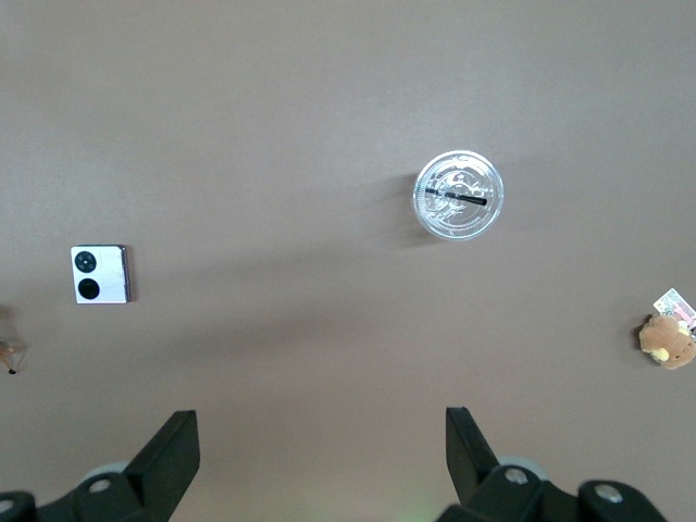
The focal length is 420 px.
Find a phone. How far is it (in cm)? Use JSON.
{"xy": [100, 265], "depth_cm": 60.6}
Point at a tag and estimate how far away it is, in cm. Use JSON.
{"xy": [670, 303], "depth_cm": 61.3}
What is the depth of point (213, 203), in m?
0.604
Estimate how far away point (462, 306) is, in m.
0.623
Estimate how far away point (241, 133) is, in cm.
58.6
